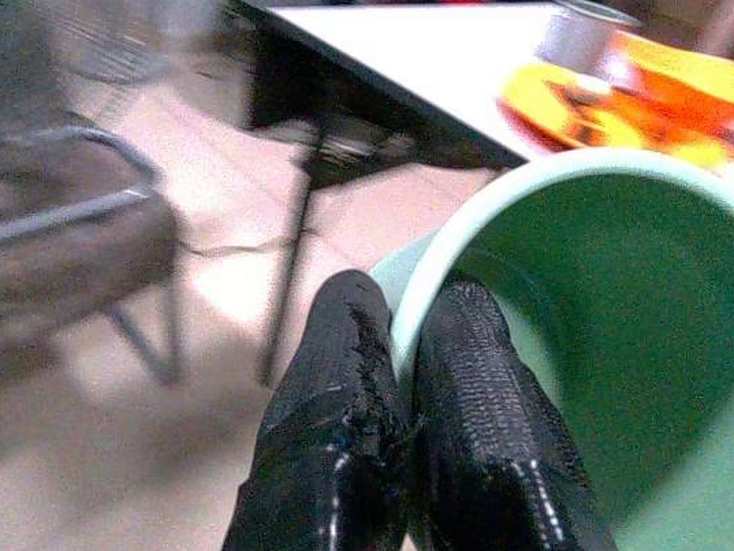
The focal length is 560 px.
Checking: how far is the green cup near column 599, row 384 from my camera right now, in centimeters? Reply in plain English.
Maybe 13 cm.
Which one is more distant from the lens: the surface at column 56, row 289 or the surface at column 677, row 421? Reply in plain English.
The surface at column 56, row 289 is deeper.
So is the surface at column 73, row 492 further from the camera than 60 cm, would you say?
yep
